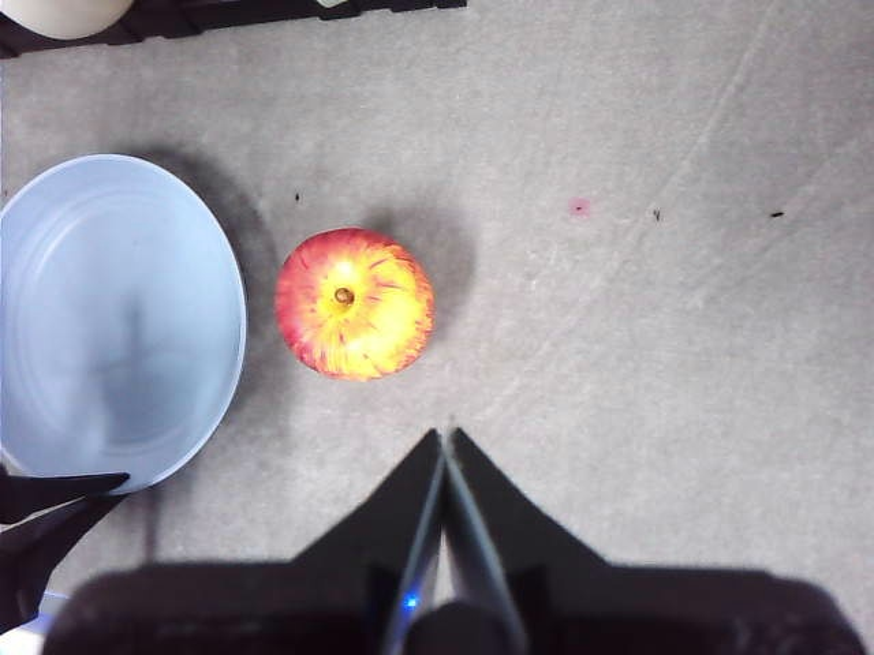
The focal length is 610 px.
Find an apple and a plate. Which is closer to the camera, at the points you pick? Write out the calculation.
Apple: at (355, 303), depth ≈ 28.4 cm
Plate: at (111, 319), depth ≈ 39.6 cm
Compare the depths: 28.4 < 39.6
Answer: apple
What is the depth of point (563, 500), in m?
0.316
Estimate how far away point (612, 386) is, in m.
0.312
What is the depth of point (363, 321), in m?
0.279
